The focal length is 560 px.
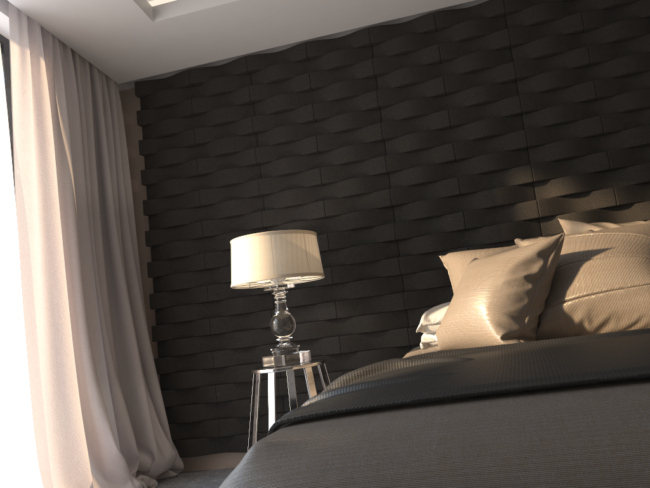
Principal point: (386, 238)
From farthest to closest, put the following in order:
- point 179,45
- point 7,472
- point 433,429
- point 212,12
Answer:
point 179,45, point 212,12, point 7,472, point 433,429

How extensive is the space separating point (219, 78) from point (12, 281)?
1692 mm

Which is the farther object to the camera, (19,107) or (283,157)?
(283,157)

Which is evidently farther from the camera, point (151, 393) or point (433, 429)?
point (151, 393)

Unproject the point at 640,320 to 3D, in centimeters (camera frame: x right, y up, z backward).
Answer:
(86, -28, -189)

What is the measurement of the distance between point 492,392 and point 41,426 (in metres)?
2.36

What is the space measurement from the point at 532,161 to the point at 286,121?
1494 millimetres

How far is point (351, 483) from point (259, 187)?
263 centimetres

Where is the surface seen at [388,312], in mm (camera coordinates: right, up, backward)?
(9, -421, -3161)

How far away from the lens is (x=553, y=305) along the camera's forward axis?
1989 millimetres

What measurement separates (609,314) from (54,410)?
2.49 metres

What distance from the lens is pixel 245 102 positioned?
349cm

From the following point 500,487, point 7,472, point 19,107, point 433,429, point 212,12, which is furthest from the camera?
point 212,12

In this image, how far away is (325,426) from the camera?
1174 mm

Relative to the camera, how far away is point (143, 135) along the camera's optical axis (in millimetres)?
3660

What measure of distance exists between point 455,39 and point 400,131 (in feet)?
2.04

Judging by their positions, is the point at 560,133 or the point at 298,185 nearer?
the point at 560,133

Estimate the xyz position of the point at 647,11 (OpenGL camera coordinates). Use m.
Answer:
(1.41, 1.23, -3.02)

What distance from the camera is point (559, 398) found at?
1072mm

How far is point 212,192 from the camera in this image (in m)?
3.47

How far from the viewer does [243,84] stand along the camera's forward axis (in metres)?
3.53

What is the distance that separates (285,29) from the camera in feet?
10.7

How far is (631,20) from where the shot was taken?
303cm
